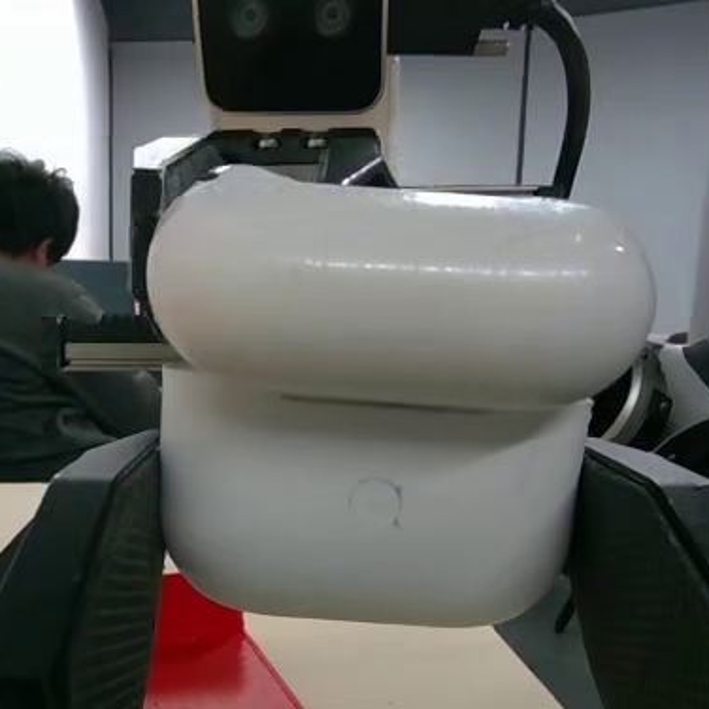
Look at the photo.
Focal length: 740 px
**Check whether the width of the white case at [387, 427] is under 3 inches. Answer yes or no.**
Yes

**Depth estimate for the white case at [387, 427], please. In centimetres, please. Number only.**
8.3

